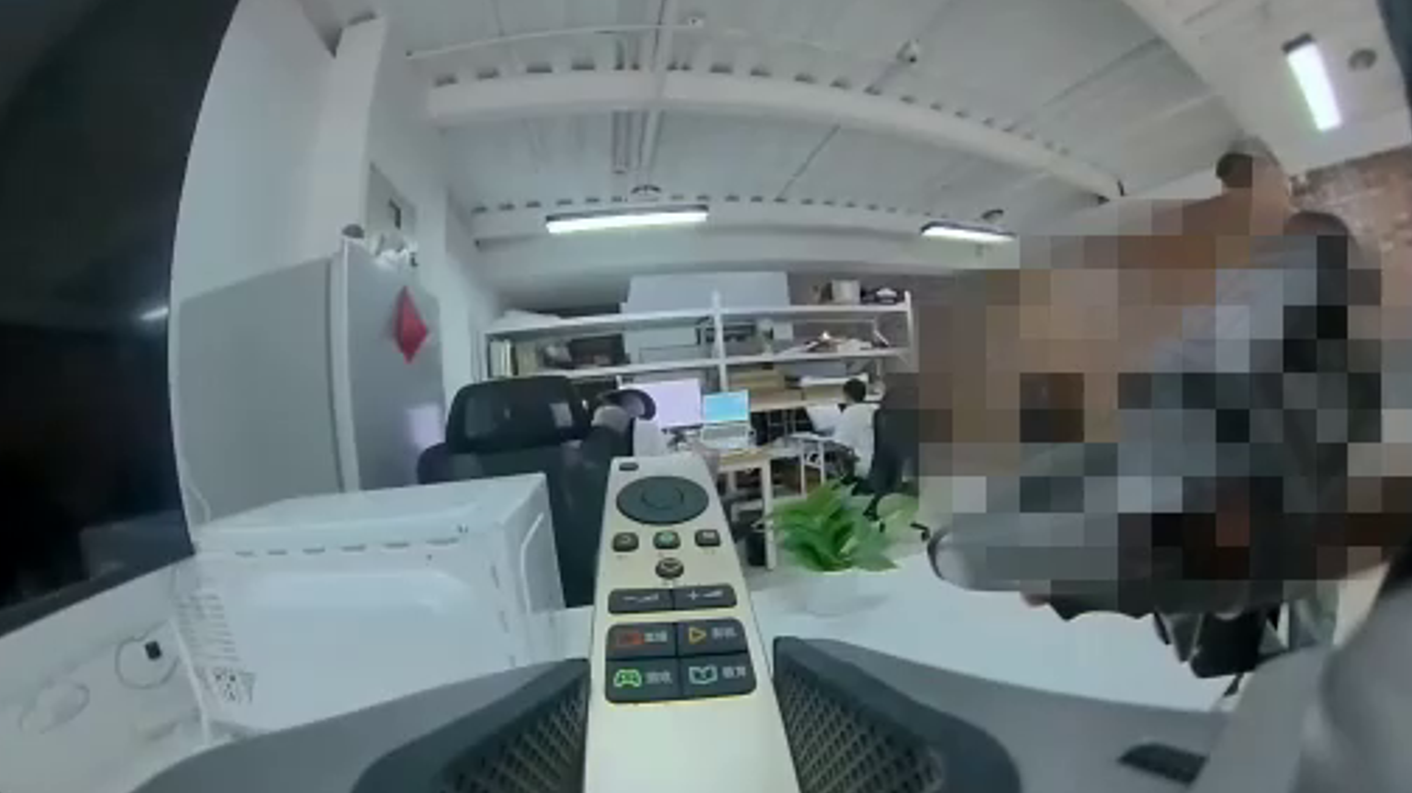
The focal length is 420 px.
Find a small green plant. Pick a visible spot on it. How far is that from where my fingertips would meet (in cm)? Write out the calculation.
Where the fingertips would meet: pixel (707, 626), depth: about 11.0 cm
Small green plant: pixel (825, 531), depth: about 62.1 cm
Forward = object depth - fingertip depth = 62.1 - 11.0 = 51.1 cm
Right of the fingertips: about 21.8 cm
Down from the fingertips: about 9.8 cm
Total distance = sqrt(forward^2 + right^2 + down^2) = sqrt(51.1^2 + 21.8^2 + 9.8^2) = 56.4 cm
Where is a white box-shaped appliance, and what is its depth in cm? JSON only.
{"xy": [331, 603], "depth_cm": 30.6}
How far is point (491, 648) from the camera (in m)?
0.344
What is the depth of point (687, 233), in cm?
386.0
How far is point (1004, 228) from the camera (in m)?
3.569
